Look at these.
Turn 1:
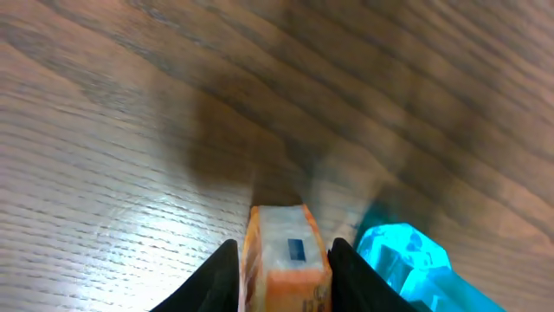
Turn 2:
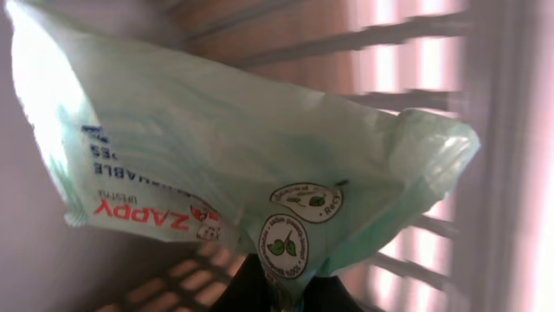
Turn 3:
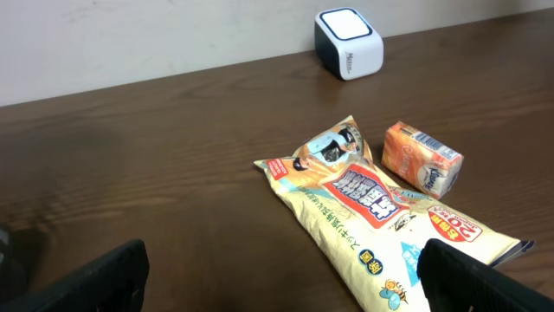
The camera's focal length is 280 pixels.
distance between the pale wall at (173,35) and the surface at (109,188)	328 millimeters
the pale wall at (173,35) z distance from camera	527 millimeters
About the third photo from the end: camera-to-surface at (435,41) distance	123 millimeters
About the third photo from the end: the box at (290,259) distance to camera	77 millimeters
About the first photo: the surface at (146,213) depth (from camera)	114 millimeters
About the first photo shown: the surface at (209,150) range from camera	113 millimeters
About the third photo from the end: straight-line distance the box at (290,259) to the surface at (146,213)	68 millimeters
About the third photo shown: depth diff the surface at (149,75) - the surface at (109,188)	223 millimeters
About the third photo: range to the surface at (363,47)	460 millimeters
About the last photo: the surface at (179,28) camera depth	523 millimeters
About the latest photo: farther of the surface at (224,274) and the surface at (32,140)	the surface at (32,140)
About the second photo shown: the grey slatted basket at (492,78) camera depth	123 millimeters
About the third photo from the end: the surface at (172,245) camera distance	119 millimeters
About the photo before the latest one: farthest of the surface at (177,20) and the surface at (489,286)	the surface at (177,20)
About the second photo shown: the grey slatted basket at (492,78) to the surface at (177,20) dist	225 millimeters
